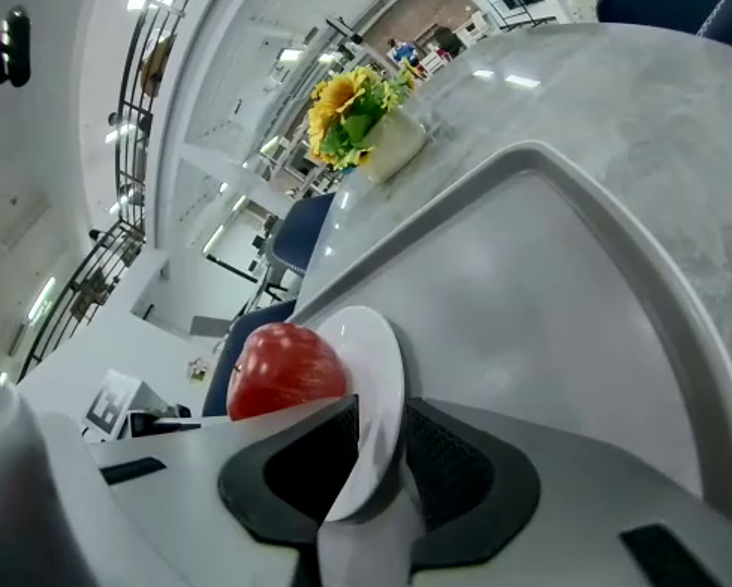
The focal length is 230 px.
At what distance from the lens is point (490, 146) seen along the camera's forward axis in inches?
7.07

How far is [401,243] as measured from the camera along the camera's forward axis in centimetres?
18.8

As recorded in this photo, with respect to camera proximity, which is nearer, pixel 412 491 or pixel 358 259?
pixel 412 491

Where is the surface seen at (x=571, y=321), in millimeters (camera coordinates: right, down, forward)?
(81, 11, 70)

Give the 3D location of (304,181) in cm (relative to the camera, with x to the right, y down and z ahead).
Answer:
(-79.4, -141.3, 268.2)

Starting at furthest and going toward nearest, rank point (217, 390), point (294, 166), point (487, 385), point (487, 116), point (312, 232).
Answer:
point (294, 166)
point (312, 232)
point (217, 390)
point (487, 116)
point (487, 385)

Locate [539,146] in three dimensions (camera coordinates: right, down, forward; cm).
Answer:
(9.8, -8.5, 9.5)

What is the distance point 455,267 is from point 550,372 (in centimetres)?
8.3

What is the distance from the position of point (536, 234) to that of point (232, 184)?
10.758 feet

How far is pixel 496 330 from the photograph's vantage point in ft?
0.321

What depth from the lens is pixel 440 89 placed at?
407mm

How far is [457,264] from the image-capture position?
0.136 metres

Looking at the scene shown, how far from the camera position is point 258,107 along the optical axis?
1.808m

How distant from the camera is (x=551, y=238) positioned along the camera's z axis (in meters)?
0.089

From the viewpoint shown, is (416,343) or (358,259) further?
(358,259)

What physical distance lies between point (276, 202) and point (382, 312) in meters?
3.066

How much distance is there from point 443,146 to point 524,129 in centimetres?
12.4

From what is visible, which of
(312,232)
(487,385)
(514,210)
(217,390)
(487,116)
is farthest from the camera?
(312,232)

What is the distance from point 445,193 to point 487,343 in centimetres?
11.1

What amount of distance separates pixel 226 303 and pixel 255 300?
4.400 m

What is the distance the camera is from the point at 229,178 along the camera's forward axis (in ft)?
8.079

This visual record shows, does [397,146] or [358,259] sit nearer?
[358,259]

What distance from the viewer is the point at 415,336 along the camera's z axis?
0.461ft
